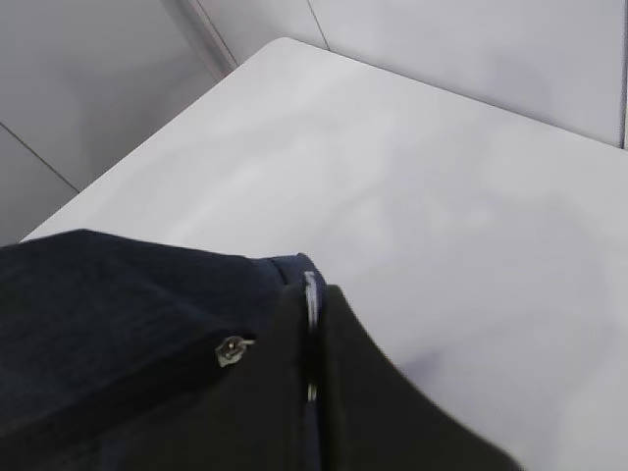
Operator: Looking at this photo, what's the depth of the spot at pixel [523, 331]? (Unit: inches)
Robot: ~12.6 in
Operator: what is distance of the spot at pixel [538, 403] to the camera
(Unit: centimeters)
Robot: ~29.1 cm
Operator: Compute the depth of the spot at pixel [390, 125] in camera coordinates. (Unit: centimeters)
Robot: ~50.6 cm
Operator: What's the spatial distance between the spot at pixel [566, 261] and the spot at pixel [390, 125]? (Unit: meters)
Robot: ~0.232 m
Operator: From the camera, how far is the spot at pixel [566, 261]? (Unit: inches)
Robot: ~13.3 in
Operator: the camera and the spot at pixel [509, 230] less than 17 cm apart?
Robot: No
